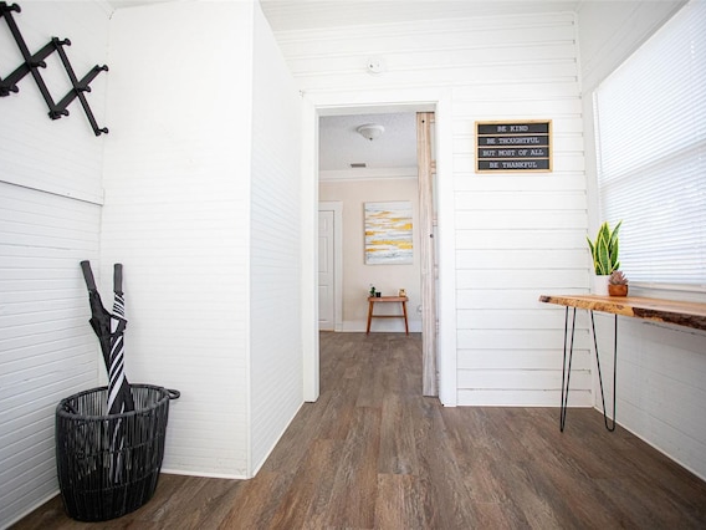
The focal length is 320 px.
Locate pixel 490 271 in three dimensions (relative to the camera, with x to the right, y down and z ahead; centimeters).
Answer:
(91, 4, 208)

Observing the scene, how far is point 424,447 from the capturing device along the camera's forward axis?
1.55 metres

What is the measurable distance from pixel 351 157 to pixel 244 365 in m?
3.68

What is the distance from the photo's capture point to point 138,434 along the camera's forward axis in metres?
1.11

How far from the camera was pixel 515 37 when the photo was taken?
212cm

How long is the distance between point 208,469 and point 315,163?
1.86 m

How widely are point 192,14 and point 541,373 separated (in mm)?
2736

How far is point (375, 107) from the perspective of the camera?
221 centimetres

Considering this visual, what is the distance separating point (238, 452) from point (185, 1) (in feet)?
6.58

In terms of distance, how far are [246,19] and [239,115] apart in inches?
16.9

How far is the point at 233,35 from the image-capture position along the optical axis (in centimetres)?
141

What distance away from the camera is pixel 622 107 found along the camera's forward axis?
174 centimetres

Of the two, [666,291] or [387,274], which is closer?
[666,291]

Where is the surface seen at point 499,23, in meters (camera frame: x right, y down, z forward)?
(0.99, -1.63, 2.13)

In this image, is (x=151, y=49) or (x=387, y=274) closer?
(x=151, y=49)

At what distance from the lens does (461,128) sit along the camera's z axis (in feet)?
6.98

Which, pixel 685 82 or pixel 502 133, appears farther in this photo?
pixel 502 133

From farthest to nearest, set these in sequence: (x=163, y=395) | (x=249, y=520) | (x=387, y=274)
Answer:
(x=387, y=274) > (x=163, y=395) > (x=249, y=520)

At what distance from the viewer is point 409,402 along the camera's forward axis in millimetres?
2112

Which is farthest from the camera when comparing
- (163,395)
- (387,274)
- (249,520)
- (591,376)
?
(387,274)

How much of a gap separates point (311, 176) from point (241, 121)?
2.79 ft

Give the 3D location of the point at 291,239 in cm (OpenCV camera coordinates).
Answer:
(-38, -16, 198)

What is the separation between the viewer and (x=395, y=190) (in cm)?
496
